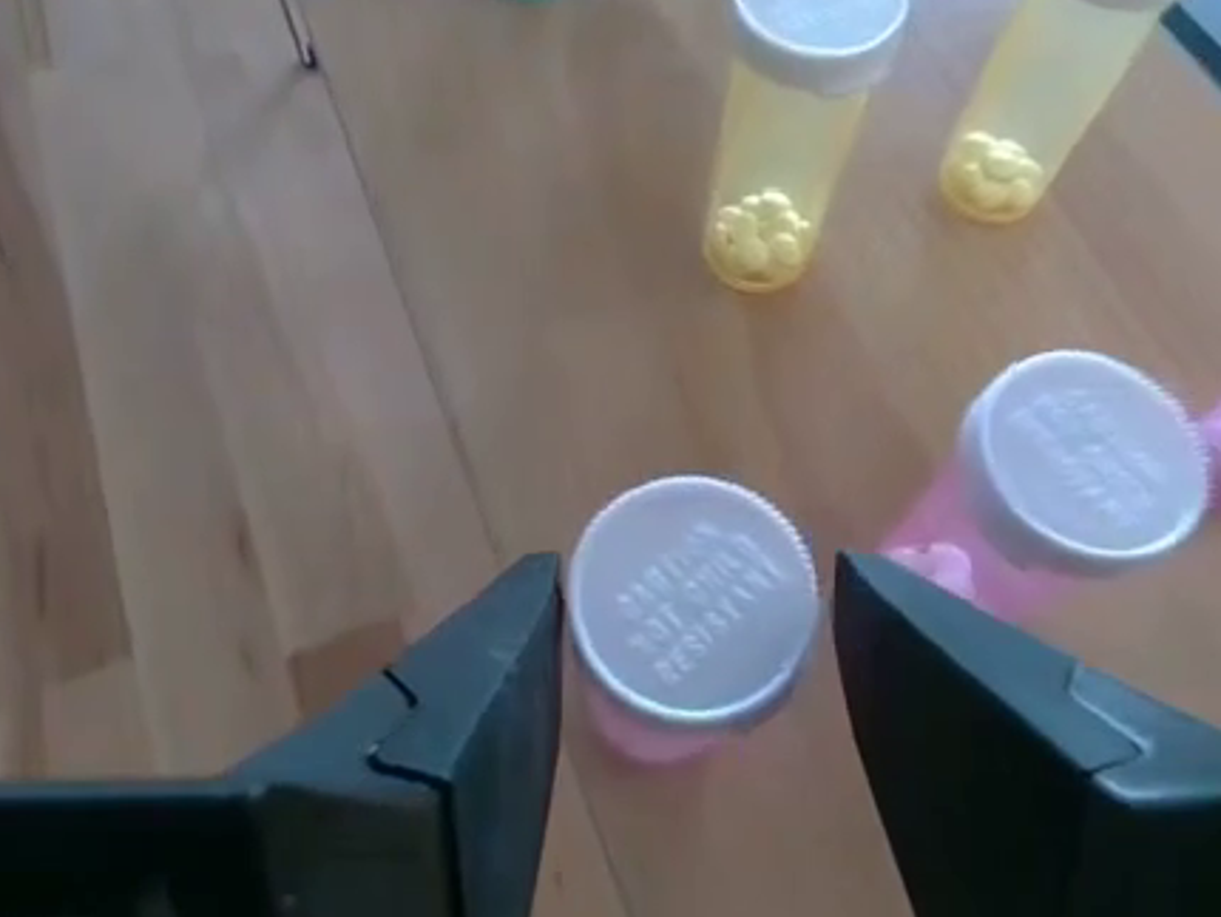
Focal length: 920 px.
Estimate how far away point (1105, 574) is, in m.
0.104
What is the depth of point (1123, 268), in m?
0.198
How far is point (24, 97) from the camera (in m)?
0.394
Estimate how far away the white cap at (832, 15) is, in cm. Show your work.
Physical span ≈ 2.4 cm
Edge pixels: (736, 15), (904, 15)
Span in pixels = 904 − 736 = 168 px
Distance = focal length × physical span / span in pixels = 920 × 2.4 / 168 = 13.1 cm
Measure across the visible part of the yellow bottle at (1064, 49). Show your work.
Physical span ≈ 2.2 cm
Edge pixels: (1015, 15), (1115, 85)
Span in pixels = √((1115 − 1015)² + (85 − 15)²) = 122 px
